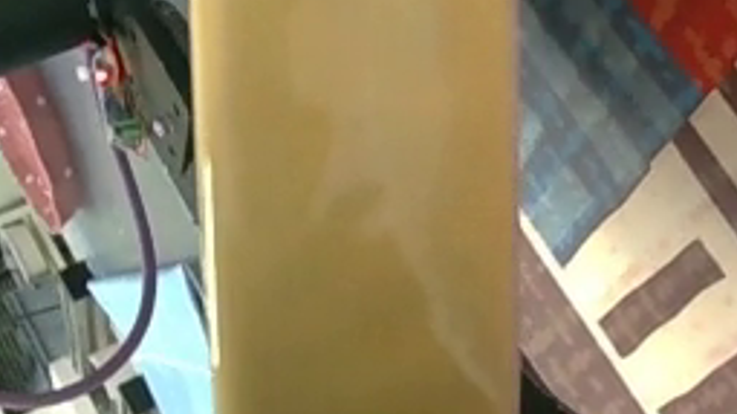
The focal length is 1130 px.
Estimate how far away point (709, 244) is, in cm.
21.8
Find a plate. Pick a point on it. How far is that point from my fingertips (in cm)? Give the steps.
Where the fingertips would meet: pixel (405, 317), depth ≈ 14.9 cm
Plate: pixel (356, 73), depth ≈ 6.3 cm
Forward = object depth − fingertip depth = 6.3 − 14.9 = -8.6 cm
Right of the fingertips ≈ -0.2 cm
Down from the fingertips ≈ -2.3 cm
Straight-line distance = √(forward² + right² + down²) = √((-8.6)² + (-0.2)² + (-2.3)²) = 8.9 cm
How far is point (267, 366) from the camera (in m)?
0.07
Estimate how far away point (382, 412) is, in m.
0.07
